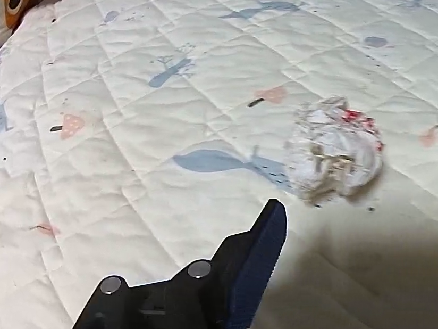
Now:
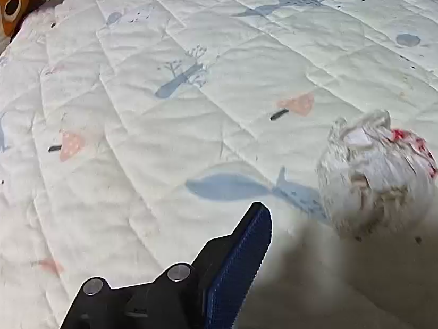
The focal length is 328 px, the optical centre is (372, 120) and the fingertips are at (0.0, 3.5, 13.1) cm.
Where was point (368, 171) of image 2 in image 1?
[323, 141]
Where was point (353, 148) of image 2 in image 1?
[313, 125]
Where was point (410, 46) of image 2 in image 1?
[376, 46]
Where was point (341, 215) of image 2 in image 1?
[300, 179]
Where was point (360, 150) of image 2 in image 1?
[318, 126]
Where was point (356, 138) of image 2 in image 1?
[316, 117]
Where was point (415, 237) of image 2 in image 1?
[369, 207]
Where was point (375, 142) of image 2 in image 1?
[331, 120]
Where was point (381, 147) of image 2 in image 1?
[336, 124]
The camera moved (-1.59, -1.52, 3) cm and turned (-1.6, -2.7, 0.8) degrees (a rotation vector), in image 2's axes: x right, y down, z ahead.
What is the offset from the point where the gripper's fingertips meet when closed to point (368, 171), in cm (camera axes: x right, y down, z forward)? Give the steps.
Same point in image 1: (323, 141)
Lens distortion: small
Corrected for the turn = (323, 141) rotated by (1.6, 2.7, -0.8) degrees = (339, 132)
Parallax in y = 132 - 171 = -39 px
Pixels from centre = 132 - 120 = 12 px
Depth = (focal length × move down - pixels from centre × move ahead) / parallax = (328 × (-1.52) - 12 × 3) / (-39) = (-498.56 - 36) / (-39) = -534.56 / (-39) = 13.7 cm
Right of the camera = (x - centre x) × depth / focal length = (368 - 372) × 13.7 / 328 = -0.2 cm
Down from the camera = (y - centre y) × depth / focal length = (171 - 120) × 13.7 / 328 = 2.1 cm
From the fingertips = (right, down, depth) - fingertips = (-0.2, 2.1, 13.7) - (0.0, 3.5, 13.1) = (-0.2, -1.4, 0.6) cm
Between the fingers? maybe
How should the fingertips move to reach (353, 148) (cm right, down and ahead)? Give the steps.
Same point in image 1: (313, 125)
Lens distortion: small
Corrected for the turn = (313, 125) rotated by (1.6, 2.7, -0.8) degrees = (329, 117)
Parallax in y = 117 - 148 = -31 px
Pixels from centre = 117 - 120 = -3 px
Depth = (focal length × move down - pixels from centre × move ahead) / parallax = (328 × (-1.52) - (-3) × 3) / (-31) = (-498.56 - (-9)) / (-31) = -489.56 / (-31) = 15.8 cm
Right of the camera = (x - centre x) × depth / focal length = (353 - 372) × 15.8 / 328 = -0.9 cm
Down from the camera = (y - centre y) × depth / focal length = (148 - 120) × 15.8 / 328 = 1.3 cm
From the fingertips = (right, down, depth) - fingertips = (-0.9, 1.3, 15.8) - (0.0, 3.5, 13.1) = (-0.9, -2.2, 2.7) cm
Between the fingers? no
